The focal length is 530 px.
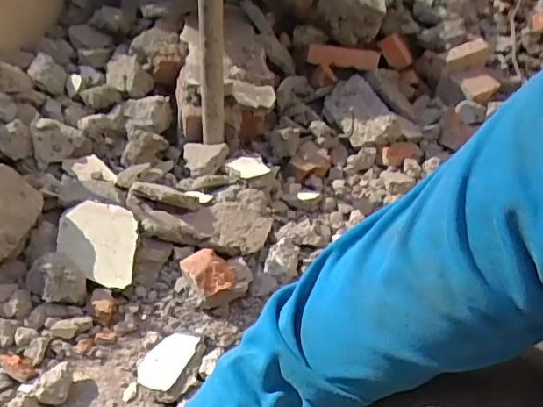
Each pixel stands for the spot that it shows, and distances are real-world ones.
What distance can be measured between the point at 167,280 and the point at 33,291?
0.21 meters

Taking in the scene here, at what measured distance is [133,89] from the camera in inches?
46.76

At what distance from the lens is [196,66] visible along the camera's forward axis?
1.21 metres

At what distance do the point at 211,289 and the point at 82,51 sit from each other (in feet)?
2.55

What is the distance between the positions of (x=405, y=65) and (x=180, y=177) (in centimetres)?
73.6

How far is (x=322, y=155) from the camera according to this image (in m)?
1.13

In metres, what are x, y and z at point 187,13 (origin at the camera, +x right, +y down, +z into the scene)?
(-0.208, -0.468, 1.296)

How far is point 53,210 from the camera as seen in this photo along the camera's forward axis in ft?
3.10

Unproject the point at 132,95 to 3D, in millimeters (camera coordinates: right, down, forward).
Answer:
(-314, -245, 1187)

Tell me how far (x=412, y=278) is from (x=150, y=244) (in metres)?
0.69

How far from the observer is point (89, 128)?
106.8cm

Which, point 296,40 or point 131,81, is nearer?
point 131,81

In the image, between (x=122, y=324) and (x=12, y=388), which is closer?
(x=12, y=388)

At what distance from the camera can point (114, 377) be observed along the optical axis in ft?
2.48

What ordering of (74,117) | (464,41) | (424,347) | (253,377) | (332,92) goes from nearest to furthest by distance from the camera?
(424,347) → (253,377) → (74,117) → (332,92) → (464,41)

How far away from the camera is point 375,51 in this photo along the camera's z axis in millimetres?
1436

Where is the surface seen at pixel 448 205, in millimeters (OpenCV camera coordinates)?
(87, 1, 268)

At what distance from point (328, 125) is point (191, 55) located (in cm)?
35.7

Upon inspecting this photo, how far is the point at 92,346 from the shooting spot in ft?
2.55

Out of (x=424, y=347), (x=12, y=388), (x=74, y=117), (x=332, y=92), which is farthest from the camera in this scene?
(x=332, y=92)

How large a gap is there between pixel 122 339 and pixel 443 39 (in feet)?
3.88

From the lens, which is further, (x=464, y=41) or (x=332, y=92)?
(x=464, y=41)

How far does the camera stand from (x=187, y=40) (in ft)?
4.11
